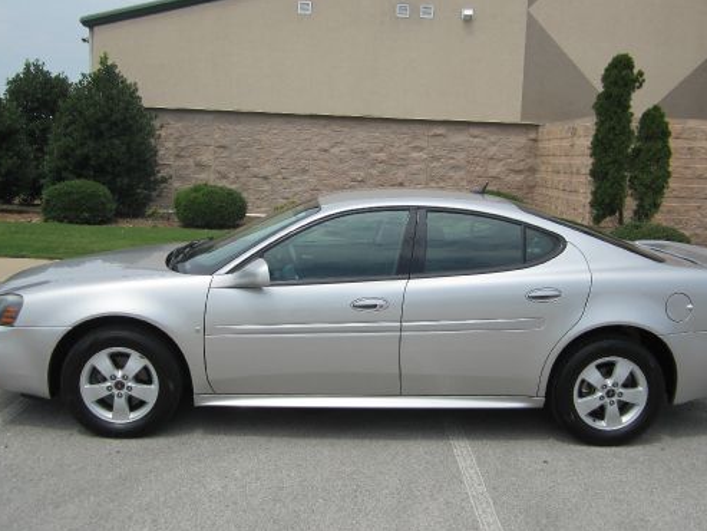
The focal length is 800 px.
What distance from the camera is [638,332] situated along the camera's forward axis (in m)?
4.96

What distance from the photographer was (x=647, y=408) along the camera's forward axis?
16.0 feet

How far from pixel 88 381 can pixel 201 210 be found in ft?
33.2

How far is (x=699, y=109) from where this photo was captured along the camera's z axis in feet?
57.1

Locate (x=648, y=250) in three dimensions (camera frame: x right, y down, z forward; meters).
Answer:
(1.98, -0.10, 5.38)

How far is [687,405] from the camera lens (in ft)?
19.1

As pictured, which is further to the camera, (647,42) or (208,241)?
(647,42)

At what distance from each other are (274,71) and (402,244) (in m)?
12.8

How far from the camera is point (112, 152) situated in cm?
1546

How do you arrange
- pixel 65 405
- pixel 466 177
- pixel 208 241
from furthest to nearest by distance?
pixel 466 177 > pixel 208 241 > pixel 65 405

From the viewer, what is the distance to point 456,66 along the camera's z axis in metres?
17.0

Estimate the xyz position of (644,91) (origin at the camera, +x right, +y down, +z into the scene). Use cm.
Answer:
(625, -374, 1718)

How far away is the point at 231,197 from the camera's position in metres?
15.0

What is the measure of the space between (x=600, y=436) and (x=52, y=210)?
12031 millimetres

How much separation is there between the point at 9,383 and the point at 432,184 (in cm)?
1332

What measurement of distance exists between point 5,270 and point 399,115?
372 inches

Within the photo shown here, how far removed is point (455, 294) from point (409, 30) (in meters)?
13.2

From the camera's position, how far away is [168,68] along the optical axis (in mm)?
16941

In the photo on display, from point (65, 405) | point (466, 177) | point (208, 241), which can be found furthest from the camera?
point (466, 177)

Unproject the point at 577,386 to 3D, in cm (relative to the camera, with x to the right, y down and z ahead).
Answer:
(134, 73, 484)

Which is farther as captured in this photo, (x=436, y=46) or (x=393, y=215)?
(x=436, y=46)

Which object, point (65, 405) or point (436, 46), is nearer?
point (65, 405)

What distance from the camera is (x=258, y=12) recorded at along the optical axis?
661 inches
